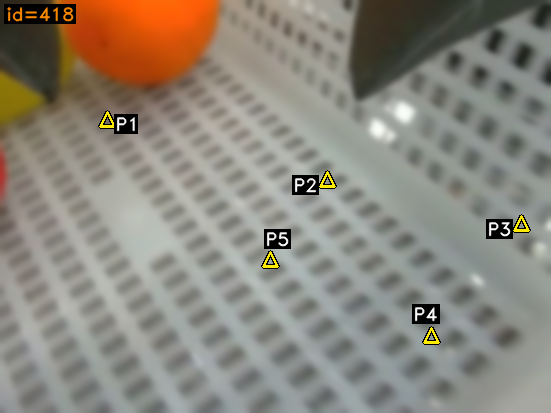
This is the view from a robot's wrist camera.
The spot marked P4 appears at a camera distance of 210 mm.
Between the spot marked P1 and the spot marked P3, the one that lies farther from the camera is the spot marked P1.
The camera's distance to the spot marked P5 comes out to 230 mm.
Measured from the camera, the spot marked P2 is 252 mm away.
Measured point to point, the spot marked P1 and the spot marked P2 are 113 mm apart.
